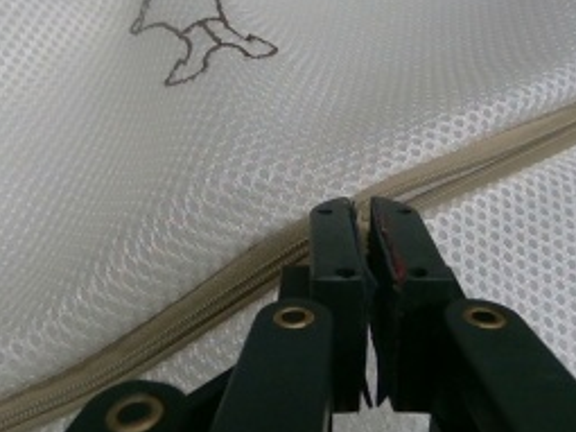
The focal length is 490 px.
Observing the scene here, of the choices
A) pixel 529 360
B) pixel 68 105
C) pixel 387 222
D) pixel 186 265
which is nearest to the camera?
pixel 529 360

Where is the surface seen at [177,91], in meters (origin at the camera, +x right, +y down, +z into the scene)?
(-0.043, -0.048, 0.193)

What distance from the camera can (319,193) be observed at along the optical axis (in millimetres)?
131

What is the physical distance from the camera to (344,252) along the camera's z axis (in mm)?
85

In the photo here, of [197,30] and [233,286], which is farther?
[197,30]

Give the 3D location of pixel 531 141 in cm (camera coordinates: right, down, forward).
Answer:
(8.2, -2.5, 15.9)

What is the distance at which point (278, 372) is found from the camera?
0.209 feet

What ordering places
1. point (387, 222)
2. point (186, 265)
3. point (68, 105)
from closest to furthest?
point (387, 222)
point (186, 265)
point (68, 105)

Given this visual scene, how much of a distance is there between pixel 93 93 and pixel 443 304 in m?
0.170

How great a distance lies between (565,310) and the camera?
13.1 centimetres

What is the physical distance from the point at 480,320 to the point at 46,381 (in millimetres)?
100

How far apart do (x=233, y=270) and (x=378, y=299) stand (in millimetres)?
53

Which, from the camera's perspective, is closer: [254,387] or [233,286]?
[254,387]

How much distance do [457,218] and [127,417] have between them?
0.118 metres

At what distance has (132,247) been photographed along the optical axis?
0.453 feet

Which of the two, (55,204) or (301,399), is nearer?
(301,399)

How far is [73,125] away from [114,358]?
103 mm

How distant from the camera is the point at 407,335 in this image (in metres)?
0.075

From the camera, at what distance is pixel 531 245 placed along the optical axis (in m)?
0.142

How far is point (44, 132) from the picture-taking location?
7.37 inches

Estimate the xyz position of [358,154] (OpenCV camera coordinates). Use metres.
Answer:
(0.020, -0.017, 0.137)

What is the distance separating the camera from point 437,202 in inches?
6.03

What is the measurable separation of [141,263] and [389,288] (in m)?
0.078
